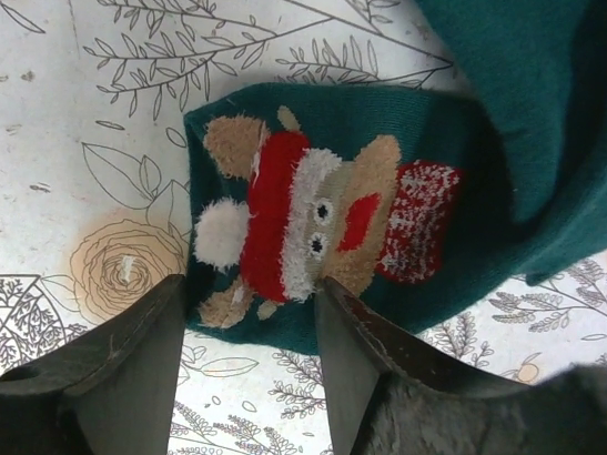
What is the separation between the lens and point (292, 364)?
176 mm

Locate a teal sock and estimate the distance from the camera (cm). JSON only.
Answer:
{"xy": [444, 124], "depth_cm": 14.7}

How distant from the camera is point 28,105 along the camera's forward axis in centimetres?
12.4

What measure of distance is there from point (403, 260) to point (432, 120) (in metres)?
0.044

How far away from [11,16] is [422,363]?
0.415 ft

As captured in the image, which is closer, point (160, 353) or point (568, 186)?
point (160, 353)

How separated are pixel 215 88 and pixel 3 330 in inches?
4.08

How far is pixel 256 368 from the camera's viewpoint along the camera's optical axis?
17.4cm

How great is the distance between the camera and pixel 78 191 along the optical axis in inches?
5.34

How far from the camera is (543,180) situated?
139mm

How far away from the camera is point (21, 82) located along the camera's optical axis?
0.399ft

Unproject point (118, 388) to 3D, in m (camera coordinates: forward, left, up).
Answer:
(0.072, 0.029, -0.025)

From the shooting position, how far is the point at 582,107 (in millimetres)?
140

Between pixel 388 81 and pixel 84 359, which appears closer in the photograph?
pixel 84 359

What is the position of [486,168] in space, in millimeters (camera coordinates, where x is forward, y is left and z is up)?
(153, -55, 18)

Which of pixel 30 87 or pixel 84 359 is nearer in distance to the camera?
pixel 84 359

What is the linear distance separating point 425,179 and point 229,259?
64mm

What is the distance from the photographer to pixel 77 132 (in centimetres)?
13.0
